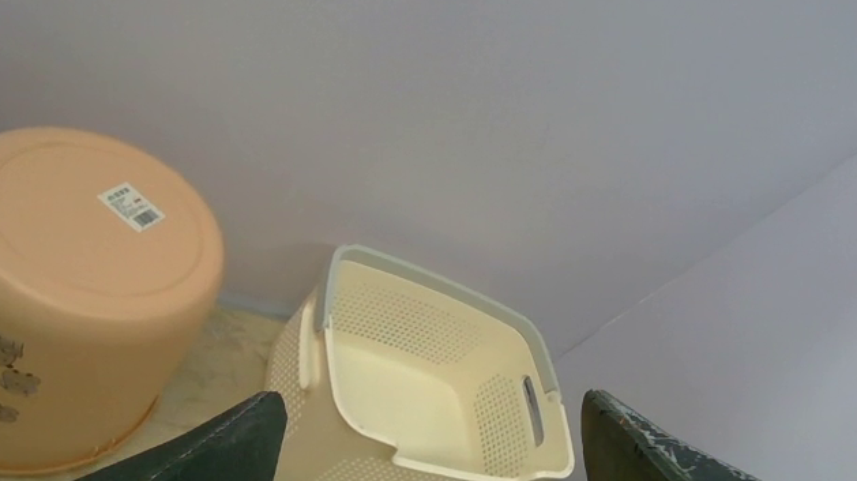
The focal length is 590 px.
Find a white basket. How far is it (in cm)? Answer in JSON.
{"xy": [414, 379], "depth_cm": 94.2}
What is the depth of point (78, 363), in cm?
43.3
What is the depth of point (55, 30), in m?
0.496
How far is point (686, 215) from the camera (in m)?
0.885
